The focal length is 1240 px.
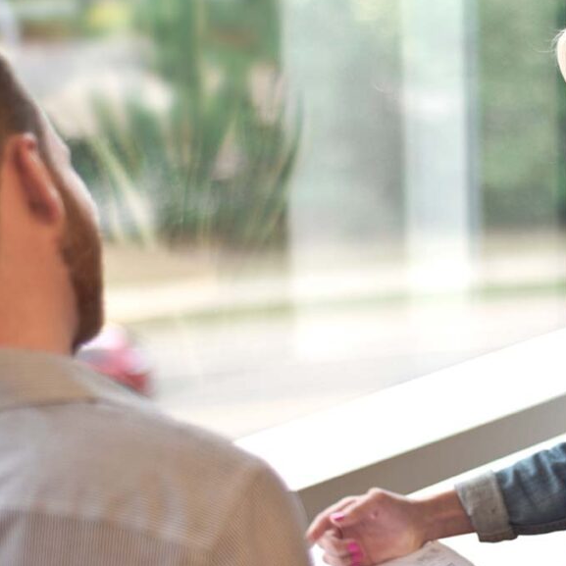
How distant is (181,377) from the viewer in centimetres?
210

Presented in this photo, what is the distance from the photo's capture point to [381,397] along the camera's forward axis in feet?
7.87

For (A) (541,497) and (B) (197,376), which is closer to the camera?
(A) (541,497)

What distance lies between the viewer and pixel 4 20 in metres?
1.78

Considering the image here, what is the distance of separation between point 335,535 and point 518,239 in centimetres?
111

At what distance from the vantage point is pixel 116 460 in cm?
80

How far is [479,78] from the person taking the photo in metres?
2.56

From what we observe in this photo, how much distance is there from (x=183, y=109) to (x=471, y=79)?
29.9 inches

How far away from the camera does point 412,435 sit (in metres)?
2.21

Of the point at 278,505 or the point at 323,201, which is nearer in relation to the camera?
the point at 278,505

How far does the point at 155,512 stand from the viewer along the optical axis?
79 cm

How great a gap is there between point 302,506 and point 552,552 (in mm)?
402

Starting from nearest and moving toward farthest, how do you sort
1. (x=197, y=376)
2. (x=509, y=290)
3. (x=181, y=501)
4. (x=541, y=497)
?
(x=181, y=501), (x=541, y=497), (x=197, y=376), (x=509, y=290)

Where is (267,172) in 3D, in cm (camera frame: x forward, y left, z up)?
(218, 3, 19)

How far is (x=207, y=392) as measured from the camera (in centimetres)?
214

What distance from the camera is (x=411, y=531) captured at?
1.76 m

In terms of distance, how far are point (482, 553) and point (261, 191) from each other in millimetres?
735

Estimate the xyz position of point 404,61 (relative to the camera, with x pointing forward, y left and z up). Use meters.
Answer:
(2.41, -0.24, 0.43)

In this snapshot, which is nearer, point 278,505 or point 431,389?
point 278,505

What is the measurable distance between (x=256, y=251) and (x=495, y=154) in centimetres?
69

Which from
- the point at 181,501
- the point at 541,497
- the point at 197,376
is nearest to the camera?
the point at 181,501

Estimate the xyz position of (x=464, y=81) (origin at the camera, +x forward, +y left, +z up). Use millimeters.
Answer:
(2536, -372, 412)

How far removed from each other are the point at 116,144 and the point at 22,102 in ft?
3.62
